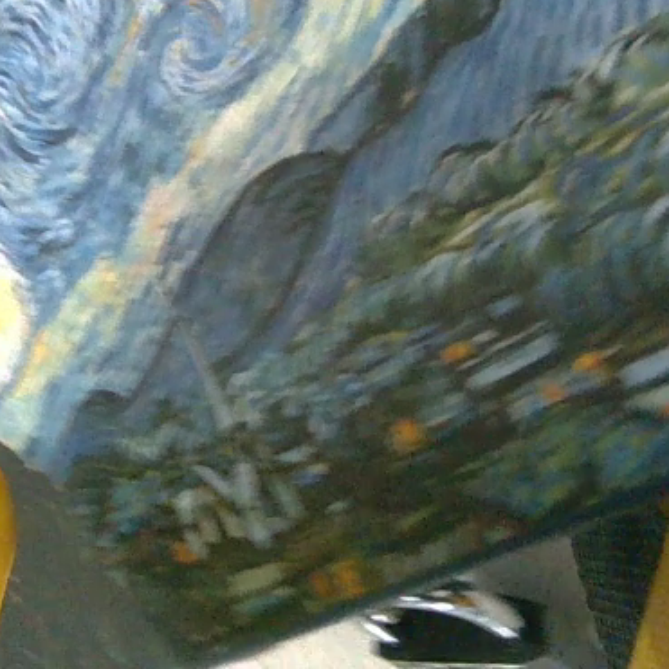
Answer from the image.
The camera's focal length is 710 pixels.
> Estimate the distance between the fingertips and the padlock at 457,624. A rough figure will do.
about 66 millimetres
